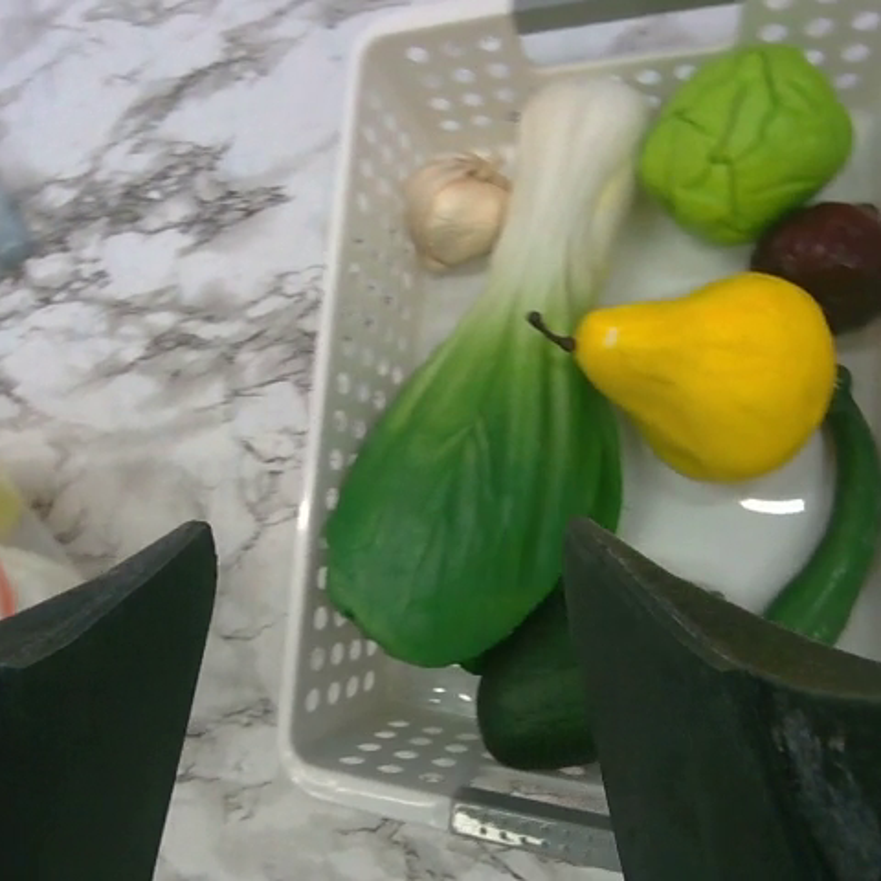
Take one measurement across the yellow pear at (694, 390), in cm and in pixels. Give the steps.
Actual size ≈ 6.5 cm
Endpoints: (676, 298), (712, 482)
Size in the image = √((712 - 676)² + (482 - 298)²) = 187 px
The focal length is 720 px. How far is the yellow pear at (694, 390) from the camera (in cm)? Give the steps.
Distance from the camera = focal length · actual size / size in the image = 720 · 6.5 / 187 = 25.0 cm
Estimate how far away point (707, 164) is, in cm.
25.2
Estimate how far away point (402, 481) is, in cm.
25.5
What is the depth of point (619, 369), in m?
0.242
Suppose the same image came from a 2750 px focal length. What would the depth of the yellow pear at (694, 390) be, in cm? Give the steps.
Distance from the camera = focal length · actual size / size in the image = 2750 · 6.5 / 187 = 95.6 cm
